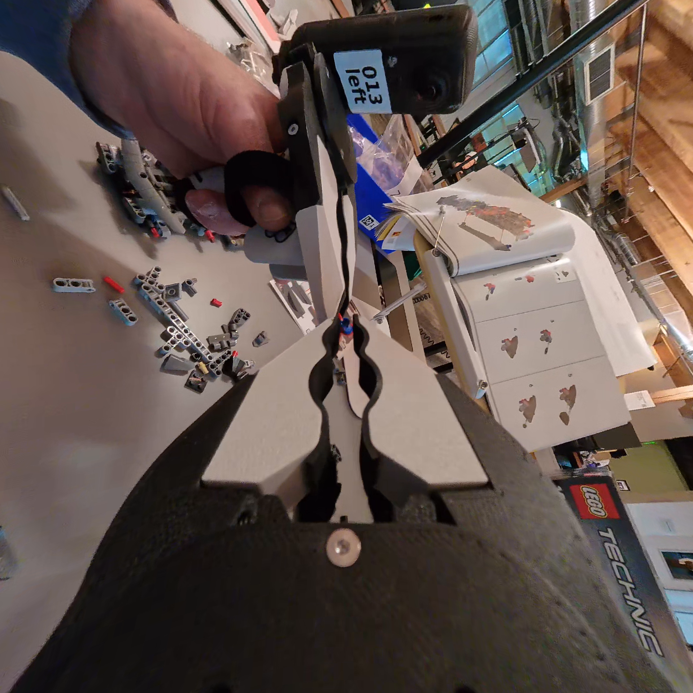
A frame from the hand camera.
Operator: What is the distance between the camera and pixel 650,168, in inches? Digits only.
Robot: 186.7
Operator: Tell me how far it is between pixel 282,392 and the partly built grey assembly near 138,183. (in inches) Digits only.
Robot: 11.3
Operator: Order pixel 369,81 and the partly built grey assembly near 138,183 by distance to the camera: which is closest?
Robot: pixel 369,81
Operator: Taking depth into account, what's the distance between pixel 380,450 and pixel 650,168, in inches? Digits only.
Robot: 291.9
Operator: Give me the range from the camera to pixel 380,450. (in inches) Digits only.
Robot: 2.8
